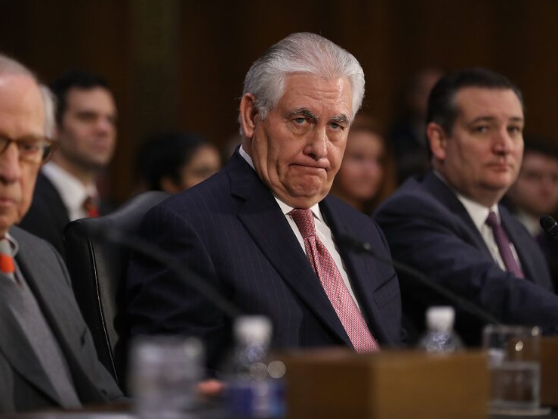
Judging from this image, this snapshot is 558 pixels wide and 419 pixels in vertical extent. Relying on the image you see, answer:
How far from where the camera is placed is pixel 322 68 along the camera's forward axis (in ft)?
21.0

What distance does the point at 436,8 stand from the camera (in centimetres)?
1504

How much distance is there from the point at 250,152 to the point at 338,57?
40cm

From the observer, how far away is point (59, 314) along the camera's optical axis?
5325 mm

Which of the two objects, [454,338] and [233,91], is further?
[233,91]

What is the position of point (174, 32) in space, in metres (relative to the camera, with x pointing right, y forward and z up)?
(-0.73, 15.29, 1.25)

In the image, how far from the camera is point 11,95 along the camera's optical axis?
5137 millimetres

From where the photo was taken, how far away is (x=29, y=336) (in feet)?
16.7

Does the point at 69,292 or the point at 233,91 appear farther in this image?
the point at 233,91

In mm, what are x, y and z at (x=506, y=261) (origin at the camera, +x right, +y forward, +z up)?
(845, 8067, -192)

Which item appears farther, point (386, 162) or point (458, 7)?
point (458, 7)

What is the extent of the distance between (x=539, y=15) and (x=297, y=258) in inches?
351

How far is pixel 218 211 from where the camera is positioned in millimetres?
6132

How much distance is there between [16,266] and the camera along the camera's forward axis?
5348 mm

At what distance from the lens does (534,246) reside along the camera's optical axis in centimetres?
853

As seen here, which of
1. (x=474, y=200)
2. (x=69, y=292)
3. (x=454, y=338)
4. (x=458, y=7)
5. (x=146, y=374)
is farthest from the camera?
(x=458, y=7)

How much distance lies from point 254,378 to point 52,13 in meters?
11.9

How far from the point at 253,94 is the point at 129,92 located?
8906mm

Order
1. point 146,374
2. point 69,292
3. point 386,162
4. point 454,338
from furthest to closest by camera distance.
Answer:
point 386,162
point 69,292
point 454,338
point 146,374

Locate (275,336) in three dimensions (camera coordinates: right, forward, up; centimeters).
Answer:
(-1, 577, -34)

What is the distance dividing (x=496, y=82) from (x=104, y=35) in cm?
739

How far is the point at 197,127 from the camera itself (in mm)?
15450

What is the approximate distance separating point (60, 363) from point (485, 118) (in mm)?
3353
